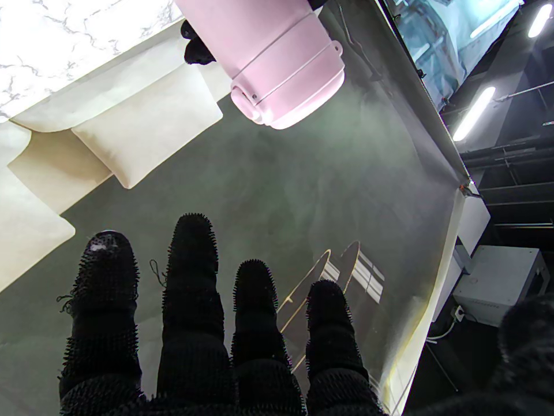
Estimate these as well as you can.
Measured from the camera, the farther of the point at <543, 221> and the point at <274, 227> is the point at <543, 221>.
The distance between the lens and the point at <472, 326> is 238.9 centimetres.
The point at <487, 82> is at a depth of 382.5 centimetres.
